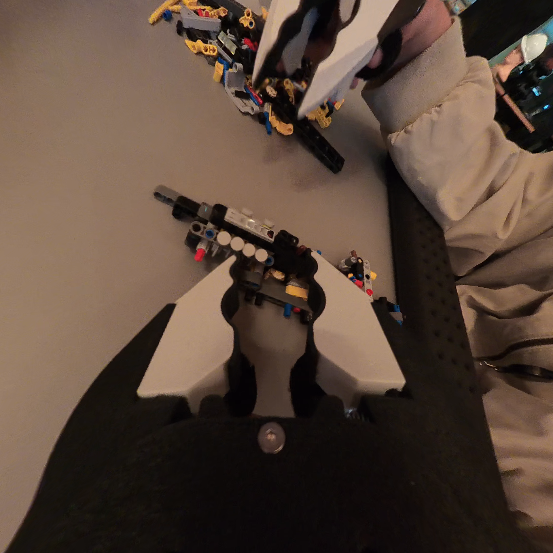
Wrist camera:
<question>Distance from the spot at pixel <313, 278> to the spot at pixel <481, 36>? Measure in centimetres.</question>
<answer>Roughly 134.5cm.</answer>
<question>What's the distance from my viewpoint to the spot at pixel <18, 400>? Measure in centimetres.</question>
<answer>Roughly 10.1cm.</answer>
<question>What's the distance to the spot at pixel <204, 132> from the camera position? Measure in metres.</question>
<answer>Somewhere near 0.207m.</answer>
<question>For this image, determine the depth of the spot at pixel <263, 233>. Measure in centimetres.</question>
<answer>15.2cm or so.</answer>
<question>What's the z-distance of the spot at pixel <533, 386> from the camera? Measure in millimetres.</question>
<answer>Around 239mm.</answer>
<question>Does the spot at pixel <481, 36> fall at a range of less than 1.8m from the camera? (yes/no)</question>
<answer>yes</answer>
